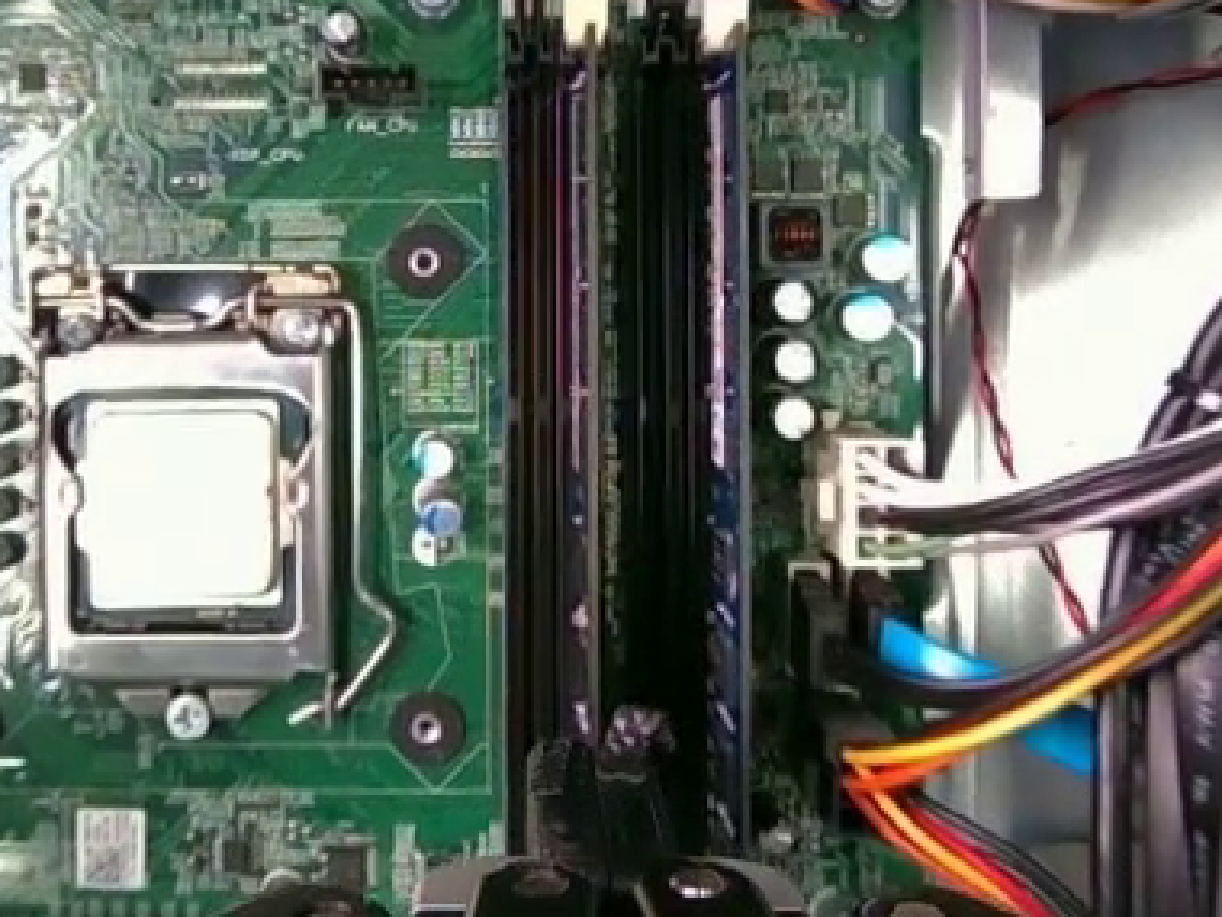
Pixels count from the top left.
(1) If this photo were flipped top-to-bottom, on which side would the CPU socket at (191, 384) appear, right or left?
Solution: Left
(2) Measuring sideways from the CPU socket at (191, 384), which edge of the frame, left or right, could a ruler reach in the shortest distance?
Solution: Left
